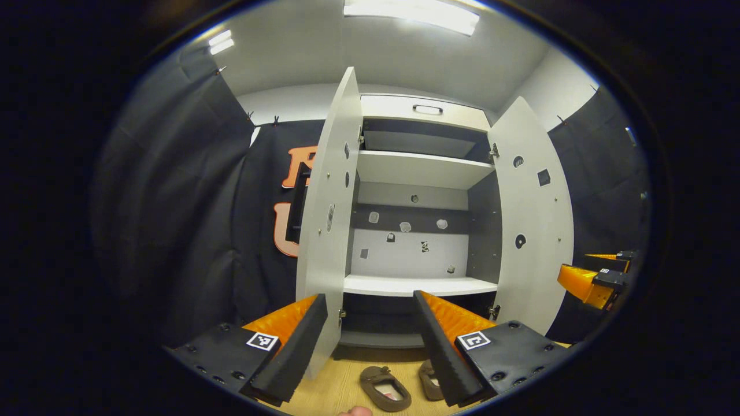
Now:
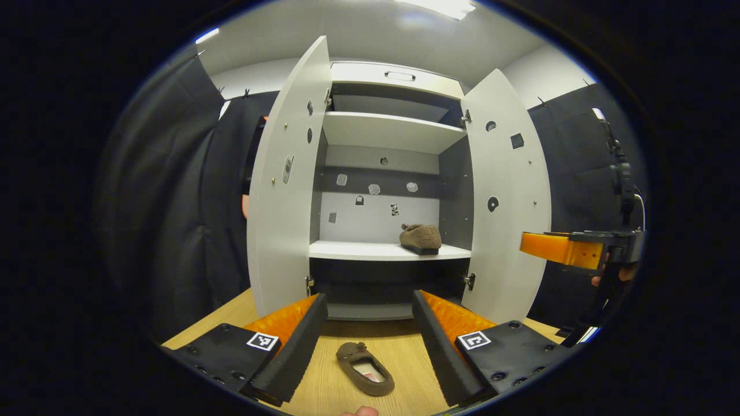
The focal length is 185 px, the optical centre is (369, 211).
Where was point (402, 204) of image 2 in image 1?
[432, 241]
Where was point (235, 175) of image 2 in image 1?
[267, 204]
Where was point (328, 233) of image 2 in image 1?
[360, 268]
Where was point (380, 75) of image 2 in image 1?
[408, 109]
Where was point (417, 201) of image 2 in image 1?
[447, 238]
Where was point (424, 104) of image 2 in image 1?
[452, 140]
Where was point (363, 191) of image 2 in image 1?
[395, 229]
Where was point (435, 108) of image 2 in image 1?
[462, 142]
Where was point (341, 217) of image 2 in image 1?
[373, 253]
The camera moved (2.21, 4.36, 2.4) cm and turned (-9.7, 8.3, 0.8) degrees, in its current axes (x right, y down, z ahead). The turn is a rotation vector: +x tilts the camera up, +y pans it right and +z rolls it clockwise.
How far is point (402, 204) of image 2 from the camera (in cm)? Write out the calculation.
Match in image 1: (432, 241)
Lens distortion: small
Corrected for the turn = (432, 241) rotated by (9.7, -8.3, -0.8) degrees = (403, 208)
Shift in y = 208 - 204 = 4 px, too small to triangulate
Depth ≈ 86.3 cm
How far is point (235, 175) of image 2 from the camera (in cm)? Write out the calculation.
Match in image 1: (267, 204)
Lens distortion: too large to triangulate
Depth ≈ 87.3 cm
